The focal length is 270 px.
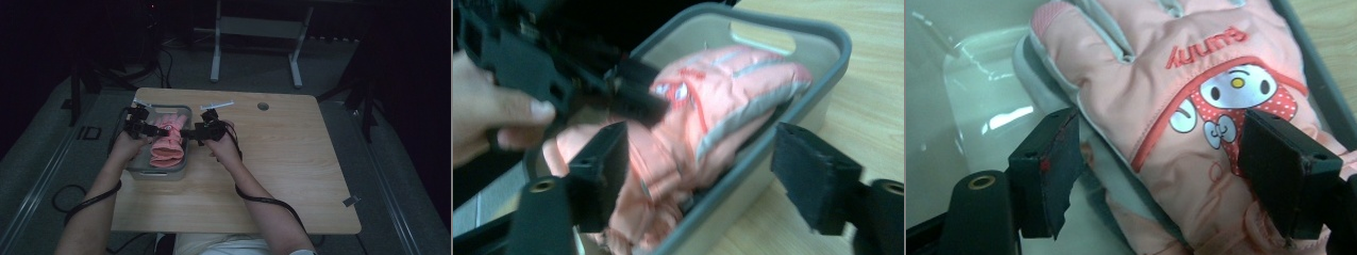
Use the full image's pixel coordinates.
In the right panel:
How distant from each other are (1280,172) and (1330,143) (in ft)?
0.12

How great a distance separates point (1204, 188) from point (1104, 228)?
0.09 metres

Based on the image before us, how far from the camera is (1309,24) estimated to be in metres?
0.27

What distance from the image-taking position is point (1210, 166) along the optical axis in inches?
3.80

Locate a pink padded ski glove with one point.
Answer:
[1165, 94]

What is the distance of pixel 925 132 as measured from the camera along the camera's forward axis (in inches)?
5.13

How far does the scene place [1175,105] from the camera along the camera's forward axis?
10.0 cm

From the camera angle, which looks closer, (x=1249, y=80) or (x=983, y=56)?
(x=1249, y=80)

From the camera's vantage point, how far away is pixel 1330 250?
2.50 inches

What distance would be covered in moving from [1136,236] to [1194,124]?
5.9 centimetres

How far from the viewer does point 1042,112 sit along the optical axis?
0.594 feet

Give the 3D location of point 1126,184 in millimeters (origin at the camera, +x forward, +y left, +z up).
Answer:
(111, 2, -23)

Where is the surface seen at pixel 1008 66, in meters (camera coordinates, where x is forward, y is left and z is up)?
(0.184, 0.083, 0.042)

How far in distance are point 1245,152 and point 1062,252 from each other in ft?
0.41

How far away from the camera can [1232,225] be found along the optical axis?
0.303ft

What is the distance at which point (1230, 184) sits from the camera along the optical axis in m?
0.09

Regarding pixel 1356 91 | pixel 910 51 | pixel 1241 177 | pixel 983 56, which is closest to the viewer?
pixel 1241 177

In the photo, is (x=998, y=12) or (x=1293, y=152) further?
(x=998, y=12)
